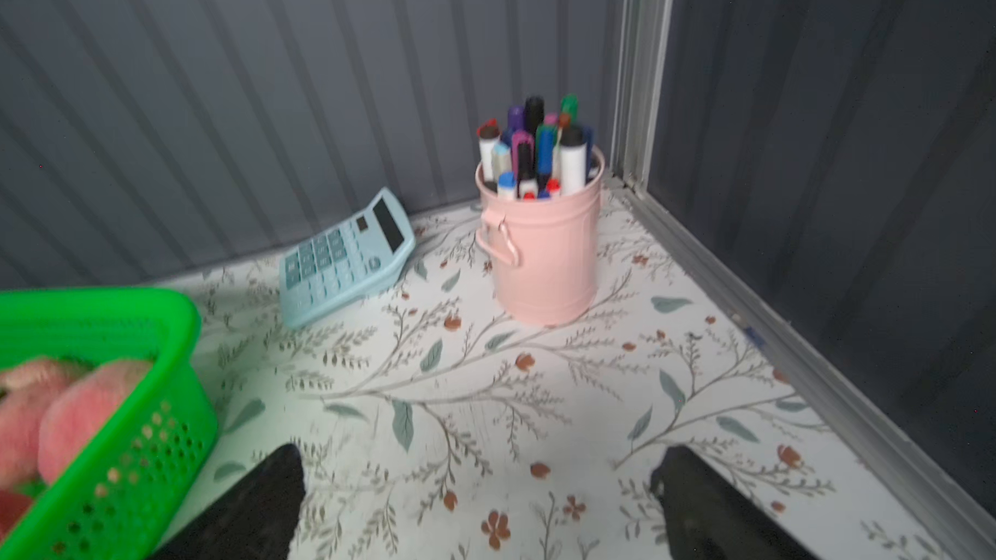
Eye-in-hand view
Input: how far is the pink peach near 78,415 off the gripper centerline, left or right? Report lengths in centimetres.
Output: 26.1 left
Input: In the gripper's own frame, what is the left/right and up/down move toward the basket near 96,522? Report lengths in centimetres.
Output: 20.0 left, 10.9 down
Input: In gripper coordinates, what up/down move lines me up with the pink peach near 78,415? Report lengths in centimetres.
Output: 10.1 down
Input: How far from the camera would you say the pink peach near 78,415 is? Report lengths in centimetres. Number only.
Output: 23.3
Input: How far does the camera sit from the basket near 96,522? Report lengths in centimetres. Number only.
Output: 18.7
